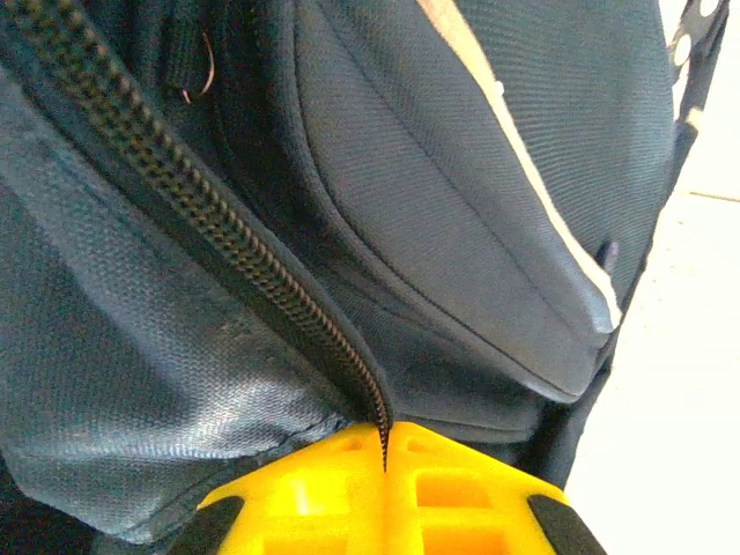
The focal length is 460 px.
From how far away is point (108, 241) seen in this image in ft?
0.21

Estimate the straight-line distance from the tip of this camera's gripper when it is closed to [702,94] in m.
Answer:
0.35

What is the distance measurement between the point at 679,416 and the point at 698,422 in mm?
24

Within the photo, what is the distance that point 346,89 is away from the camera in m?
0.09

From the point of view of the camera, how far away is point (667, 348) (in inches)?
28.09

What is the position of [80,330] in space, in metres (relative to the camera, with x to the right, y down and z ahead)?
(-0.048, 0.008, 0.074)

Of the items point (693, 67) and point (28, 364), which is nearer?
point (28, 364)

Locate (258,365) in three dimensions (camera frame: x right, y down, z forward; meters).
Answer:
(-0.021, 0.015, 0.080)

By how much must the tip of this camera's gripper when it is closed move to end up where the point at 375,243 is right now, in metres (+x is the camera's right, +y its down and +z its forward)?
(-0.001, -0.043, 0.011)

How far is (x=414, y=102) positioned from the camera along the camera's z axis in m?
0.10

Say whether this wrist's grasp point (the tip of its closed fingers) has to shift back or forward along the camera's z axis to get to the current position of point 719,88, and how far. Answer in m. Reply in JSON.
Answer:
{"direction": "forward", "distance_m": 0.474}

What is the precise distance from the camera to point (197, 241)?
0.218ft

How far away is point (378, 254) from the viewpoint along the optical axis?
0.11m

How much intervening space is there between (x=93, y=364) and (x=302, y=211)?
0.05 metres

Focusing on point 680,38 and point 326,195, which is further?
point 680,38

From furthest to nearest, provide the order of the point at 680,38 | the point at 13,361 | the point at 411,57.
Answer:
the point at 680,38, the point at 411,57, the point at 13,361

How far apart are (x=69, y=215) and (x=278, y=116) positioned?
0.04 m

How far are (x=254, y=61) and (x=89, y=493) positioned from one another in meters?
0.09

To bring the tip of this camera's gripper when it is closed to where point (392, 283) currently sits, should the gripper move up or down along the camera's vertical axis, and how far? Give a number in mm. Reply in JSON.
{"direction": "up", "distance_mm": 34}

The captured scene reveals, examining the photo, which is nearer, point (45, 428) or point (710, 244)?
point (45, 428)

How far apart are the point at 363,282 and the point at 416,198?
0.03 meters

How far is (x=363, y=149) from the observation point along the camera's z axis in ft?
0.31

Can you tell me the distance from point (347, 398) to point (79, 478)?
5.3cm

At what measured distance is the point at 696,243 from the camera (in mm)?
750

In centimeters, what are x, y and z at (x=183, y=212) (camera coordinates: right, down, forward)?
(-2.7, -0.9, 6.3)

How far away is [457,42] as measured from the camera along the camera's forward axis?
10.4 cm

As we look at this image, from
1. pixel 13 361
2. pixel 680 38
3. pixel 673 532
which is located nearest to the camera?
pixel 13 361
